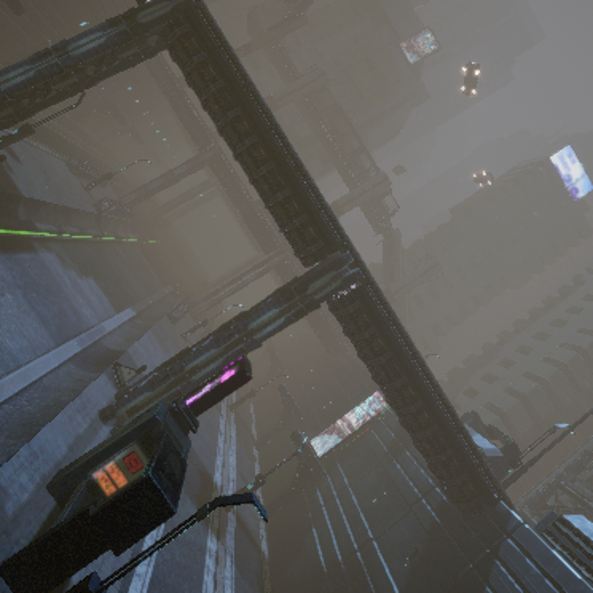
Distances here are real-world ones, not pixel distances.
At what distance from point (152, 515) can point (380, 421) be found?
27.9m

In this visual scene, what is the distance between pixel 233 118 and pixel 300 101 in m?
52.6

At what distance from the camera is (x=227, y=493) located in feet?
107

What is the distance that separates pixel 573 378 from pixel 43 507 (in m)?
56.2

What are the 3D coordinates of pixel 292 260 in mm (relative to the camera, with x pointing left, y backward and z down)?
(173, -56960, -4258)

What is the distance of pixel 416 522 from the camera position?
2717 cm

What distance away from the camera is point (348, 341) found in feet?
191

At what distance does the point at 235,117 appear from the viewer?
21.3 meters

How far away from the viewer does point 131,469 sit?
16899mm

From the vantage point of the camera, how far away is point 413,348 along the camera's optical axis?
74.8ft

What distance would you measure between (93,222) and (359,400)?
26528mm

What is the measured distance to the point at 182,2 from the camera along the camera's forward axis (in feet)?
68.8

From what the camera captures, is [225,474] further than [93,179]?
No

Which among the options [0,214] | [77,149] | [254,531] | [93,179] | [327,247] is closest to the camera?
[327,247]

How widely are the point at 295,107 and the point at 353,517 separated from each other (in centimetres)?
6181

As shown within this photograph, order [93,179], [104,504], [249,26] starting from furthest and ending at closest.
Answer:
[249,26] → [93,179] → [104,504]

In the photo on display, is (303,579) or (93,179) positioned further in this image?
(93,179)

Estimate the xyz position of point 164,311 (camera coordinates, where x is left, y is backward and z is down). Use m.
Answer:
(11.41, -48.42, 0.94)

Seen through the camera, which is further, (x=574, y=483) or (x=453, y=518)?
(x=574, y=483)

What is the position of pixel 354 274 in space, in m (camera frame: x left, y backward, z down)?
(-2.71, -22.97, -1.07)

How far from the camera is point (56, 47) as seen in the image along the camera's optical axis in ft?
67.8

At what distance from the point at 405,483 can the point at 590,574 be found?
1200 centimetres

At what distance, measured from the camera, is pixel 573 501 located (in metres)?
37.8
